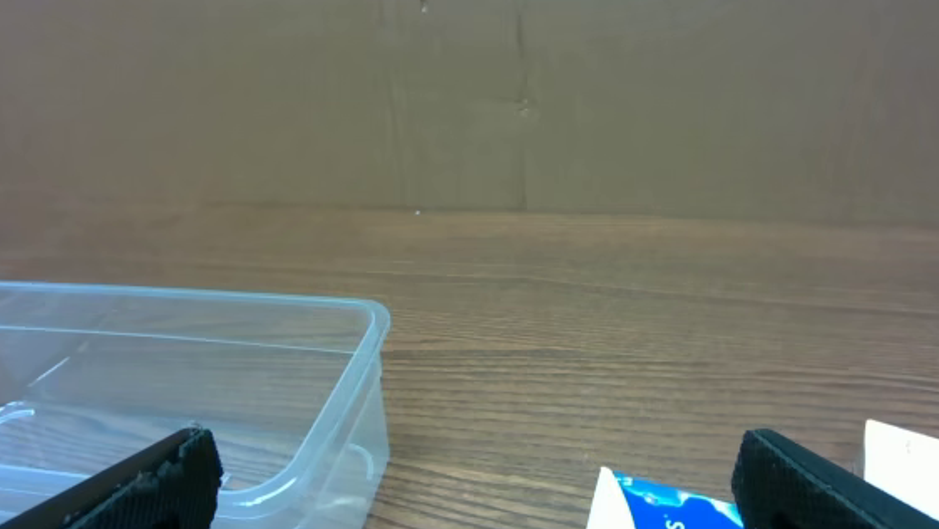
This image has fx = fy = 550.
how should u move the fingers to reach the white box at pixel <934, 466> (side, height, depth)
right 219mm, down 122mm and forward 120mm
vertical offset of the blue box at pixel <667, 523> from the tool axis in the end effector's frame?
down 138mm
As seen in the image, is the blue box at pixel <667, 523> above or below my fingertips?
below
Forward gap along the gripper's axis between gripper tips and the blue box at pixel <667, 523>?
102mm
